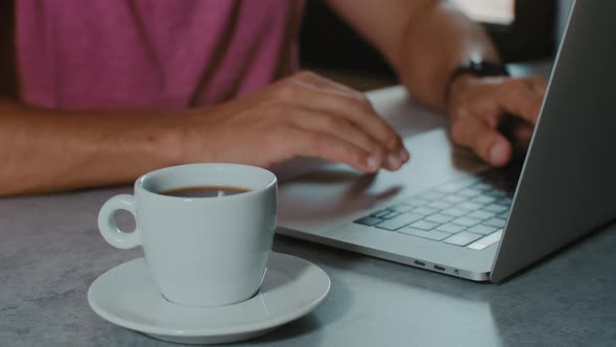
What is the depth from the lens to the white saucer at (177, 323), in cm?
84.7
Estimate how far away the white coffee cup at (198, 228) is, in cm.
84.9
